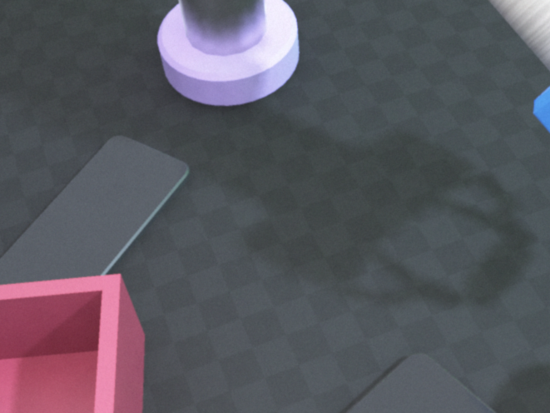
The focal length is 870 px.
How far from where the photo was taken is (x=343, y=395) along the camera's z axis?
54.7 centimetres

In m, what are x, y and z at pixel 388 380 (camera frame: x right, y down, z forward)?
(0.070, 0.108, 0.542)

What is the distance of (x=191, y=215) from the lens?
0.642 metres

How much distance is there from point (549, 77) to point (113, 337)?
1.347ft

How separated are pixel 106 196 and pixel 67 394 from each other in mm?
156

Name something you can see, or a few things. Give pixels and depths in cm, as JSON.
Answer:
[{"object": "phone", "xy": [95, 216], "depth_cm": 63.8}]

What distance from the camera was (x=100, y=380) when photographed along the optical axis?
0.482 metres

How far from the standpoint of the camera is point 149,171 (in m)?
0.660

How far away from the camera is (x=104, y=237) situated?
2.051 ft

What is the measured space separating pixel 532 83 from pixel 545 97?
263 mm

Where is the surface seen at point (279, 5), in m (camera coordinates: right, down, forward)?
(0.003, -0.165, 0.723)

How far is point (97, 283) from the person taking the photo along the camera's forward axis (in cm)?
52.1

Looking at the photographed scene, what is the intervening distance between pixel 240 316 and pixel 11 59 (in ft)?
1.104

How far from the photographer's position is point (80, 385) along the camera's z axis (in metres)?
0.561

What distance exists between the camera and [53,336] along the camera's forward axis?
1.829 ft

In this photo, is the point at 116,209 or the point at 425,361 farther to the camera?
the point at 116,209
